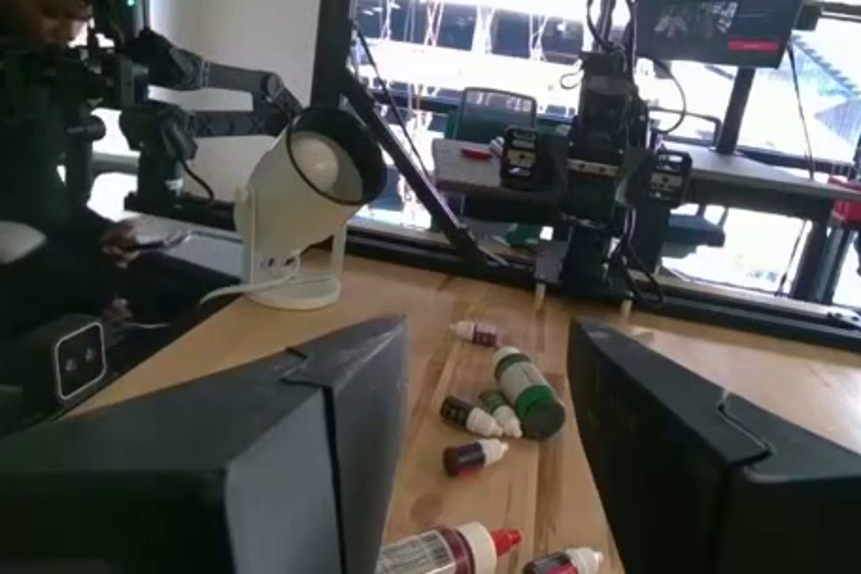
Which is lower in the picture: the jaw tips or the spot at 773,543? The spot at 773,543.
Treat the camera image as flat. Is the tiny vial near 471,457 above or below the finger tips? Below.
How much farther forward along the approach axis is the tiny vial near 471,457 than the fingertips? 23 cm.
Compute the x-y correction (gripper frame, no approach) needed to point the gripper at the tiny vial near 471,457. 1 cm to the right, 23 cm down.
